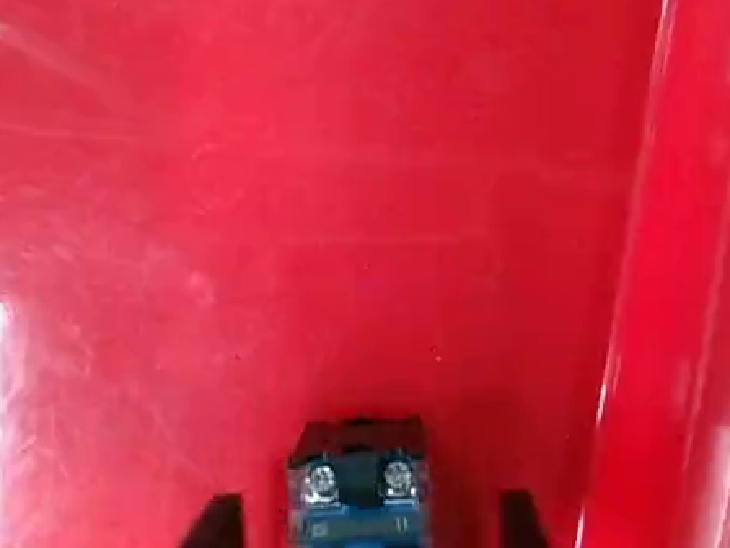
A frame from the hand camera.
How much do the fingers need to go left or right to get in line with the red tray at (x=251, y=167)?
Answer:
left: 32 mm
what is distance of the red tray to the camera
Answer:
161 mm
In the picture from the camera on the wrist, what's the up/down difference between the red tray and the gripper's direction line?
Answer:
up: 86 mm
